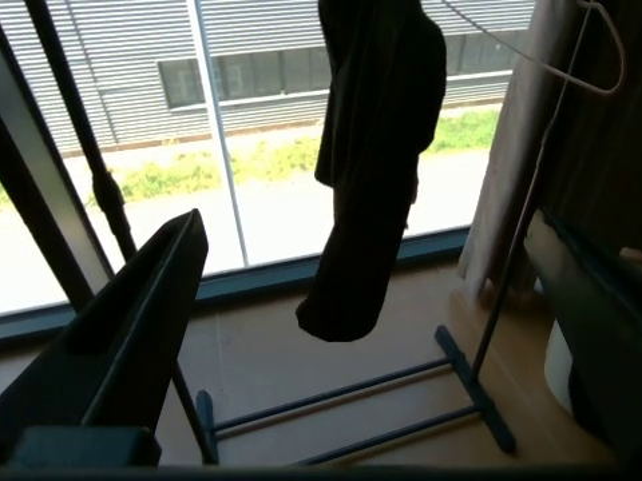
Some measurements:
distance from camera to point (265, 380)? Looks like 128.2 cm.
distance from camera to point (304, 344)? Looks like 137.0 cm.
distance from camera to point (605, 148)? Looks like 118.7 cm.
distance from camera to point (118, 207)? Looks like 59.4 cm.
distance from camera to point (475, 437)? Looks like 115.4 cm.
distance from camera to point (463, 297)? Looks like 149.9 cm.
